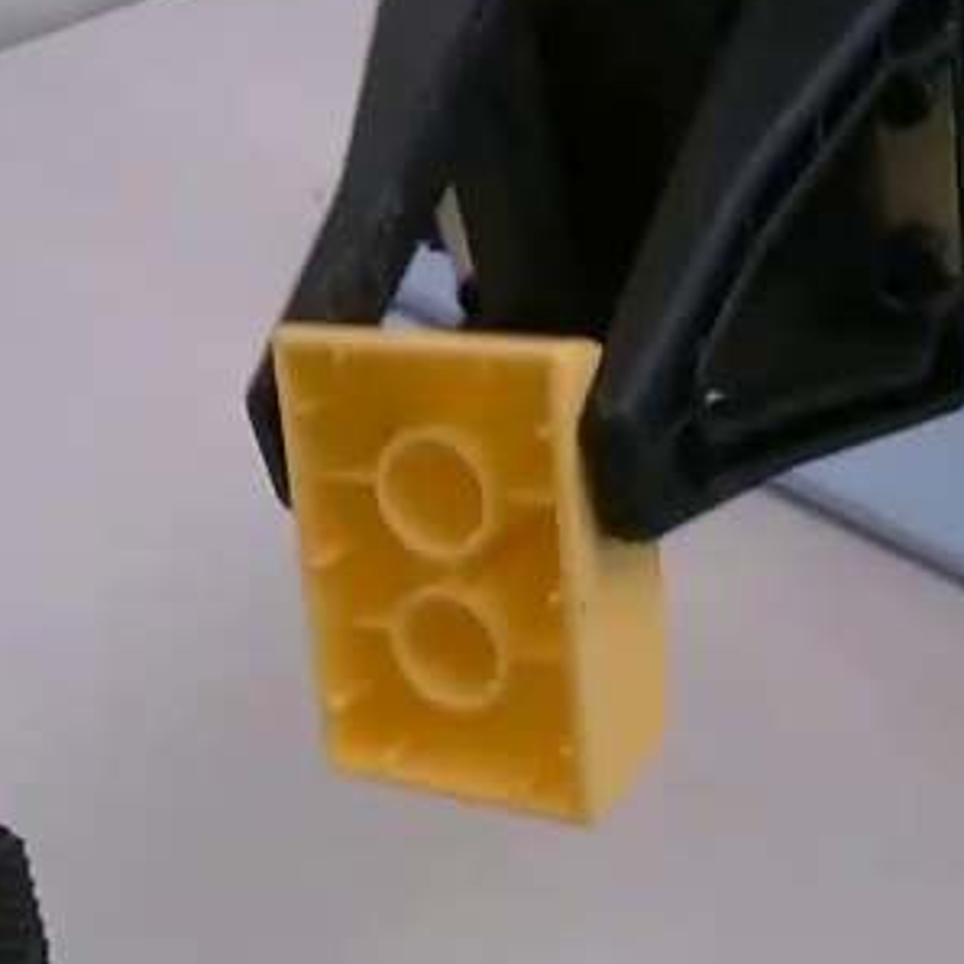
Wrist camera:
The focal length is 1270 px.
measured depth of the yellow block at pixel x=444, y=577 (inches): 4.8
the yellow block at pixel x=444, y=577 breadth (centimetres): 3.5
